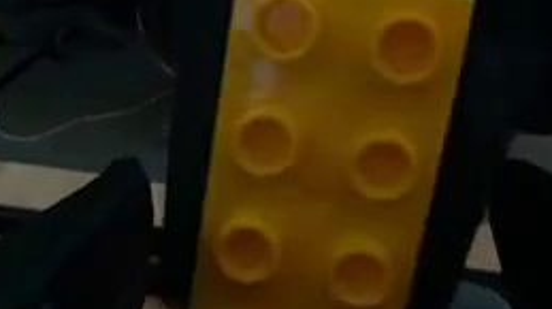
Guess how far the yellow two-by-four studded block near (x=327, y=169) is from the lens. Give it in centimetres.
9.5 centimetres
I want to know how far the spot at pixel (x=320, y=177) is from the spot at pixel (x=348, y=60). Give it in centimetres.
1.7 centimetres
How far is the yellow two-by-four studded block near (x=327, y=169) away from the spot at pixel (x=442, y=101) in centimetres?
1.8 centimetres
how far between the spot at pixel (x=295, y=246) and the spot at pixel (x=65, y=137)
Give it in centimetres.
260.8 centimetres
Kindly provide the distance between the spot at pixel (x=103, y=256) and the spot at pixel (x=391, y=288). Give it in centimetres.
4.0 centimetres
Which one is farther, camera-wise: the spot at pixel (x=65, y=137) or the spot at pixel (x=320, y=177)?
The spot at pixel (x=65, y=137)
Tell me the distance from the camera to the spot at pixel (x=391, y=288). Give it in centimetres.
9.8 centimetres
